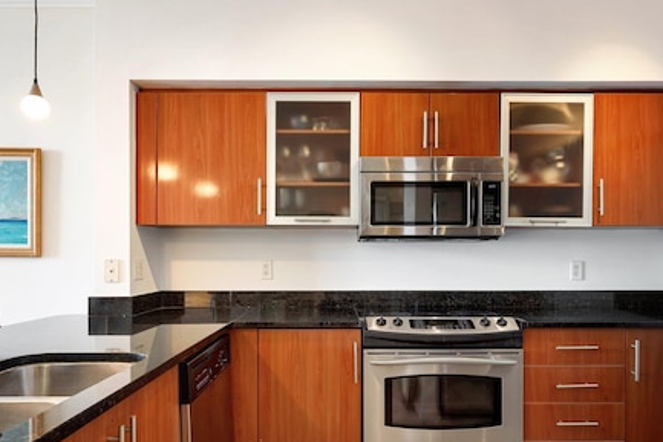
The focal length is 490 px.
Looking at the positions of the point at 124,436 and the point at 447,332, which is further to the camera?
the point at 447,332

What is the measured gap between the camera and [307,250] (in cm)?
298

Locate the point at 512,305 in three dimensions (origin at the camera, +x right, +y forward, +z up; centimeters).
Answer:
(109, 292, -51)

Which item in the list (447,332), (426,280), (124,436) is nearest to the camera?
(124,436)

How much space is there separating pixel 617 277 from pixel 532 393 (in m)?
1.07

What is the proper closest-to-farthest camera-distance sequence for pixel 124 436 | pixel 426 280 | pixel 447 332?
pixel 124 436 → pixel 447 332 → pixel 426 280

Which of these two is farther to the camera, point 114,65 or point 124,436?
point 114,65

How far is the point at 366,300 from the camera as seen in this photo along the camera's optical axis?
9.63ft

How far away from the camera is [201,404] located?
183cm

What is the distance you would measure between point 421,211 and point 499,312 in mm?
842

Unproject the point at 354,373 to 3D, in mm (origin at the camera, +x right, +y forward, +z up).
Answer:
(113, 2351, -754)

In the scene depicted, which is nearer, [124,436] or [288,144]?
[124,436]

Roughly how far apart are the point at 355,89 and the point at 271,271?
1.16 metres

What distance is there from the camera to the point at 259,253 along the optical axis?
2.98 metres

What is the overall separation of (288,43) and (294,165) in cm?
63

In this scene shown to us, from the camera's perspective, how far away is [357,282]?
2.96 m

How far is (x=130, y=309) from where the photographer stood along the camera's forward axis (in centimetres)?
256

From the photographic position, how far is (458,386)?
2.33 metres

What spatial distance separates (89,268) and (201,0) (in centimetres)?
167

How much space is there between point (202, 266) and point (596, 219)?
226cm

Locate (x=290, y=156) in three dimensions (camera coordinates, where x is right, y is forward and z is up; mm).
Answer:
(-223, 2686, 342)

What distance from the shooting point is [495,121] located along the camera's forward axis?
2674 mm

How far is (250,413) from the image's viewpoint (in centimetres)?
234
